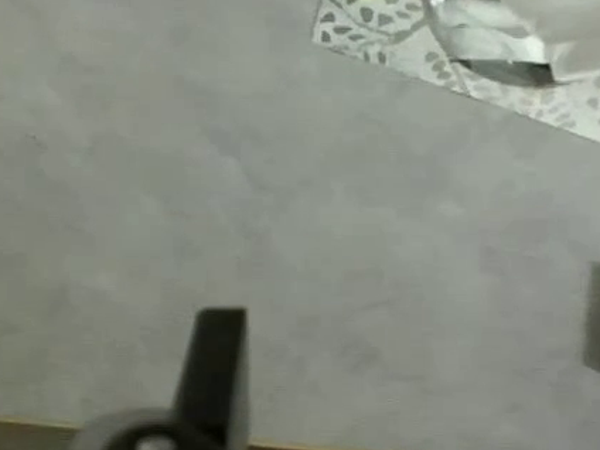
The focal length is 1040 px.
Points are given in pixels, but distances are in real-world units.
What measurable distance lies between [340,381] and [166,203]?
0.488ft

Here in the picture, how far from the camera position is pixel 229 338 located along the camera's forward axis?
145 millimetres

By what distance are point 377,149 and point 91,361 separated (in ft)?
0.881

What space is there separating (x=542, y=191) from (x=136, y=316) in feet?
0.863

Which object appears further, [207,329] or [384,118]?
[384,118]

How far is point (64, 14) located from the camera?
1.638 feet

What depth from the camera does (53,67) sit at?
521mm

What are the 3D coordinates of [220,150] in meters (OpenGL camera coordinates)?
(-0.040, 0.037, -0.524)

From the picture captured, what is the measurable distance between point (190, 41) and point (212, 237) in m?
0.119

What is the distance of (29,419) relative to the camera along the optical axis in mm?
725

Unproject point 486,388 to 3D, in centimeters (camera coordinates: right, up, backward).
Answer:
(10.4, -9.1, -57.3)

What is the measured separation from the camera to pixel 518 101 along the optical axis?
30.5cm

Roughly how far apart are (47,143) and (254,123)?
12.2 centimetres

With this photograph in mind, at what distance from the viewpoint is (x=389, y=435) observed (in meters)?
0.625

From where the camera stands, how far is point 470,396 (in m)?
0.581

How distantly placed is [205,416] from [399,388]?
0.478m

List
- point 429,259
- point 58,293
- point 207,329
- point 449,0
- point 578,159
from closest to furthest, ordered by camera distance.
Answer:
point 207,329
point 449,0
point 578,159
point 429,259
point 58,293

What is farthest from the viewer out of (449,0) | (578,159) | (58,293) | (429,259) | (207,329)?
(58,293)

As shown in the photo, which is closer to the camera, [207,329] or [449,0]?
[207,329]

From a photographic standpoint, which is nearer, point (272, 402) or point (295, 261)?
point (295, 261)

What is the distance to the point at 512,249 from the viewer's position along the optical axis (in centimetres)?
50.6

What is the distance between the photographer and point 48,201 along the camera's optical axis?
583 millimetres

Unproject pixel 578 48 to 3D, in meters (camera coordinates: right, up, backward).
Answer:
(0.064, 0.040, -0.235)
